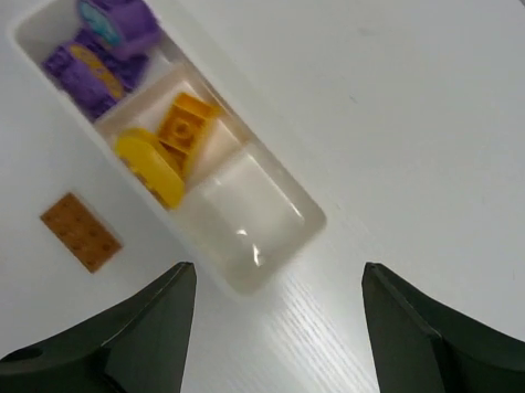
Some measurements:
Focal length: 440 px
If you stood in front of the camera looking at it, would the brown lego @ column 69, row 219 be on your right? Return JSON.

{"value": "yes"}

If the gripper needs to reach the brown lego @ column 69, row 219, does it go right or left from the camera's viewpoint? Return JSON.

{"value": "left"}

